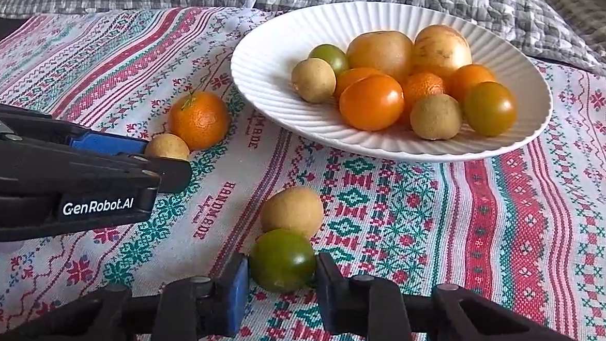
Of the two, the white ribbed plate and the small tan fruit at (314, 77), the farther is the white ribbed plate.
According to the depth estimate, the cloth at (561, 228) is 0.159 metres from the camera.
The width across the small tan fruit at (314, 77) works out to 0.027 metres.
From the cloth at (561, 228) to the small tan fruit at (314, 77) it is 0.164 metres.
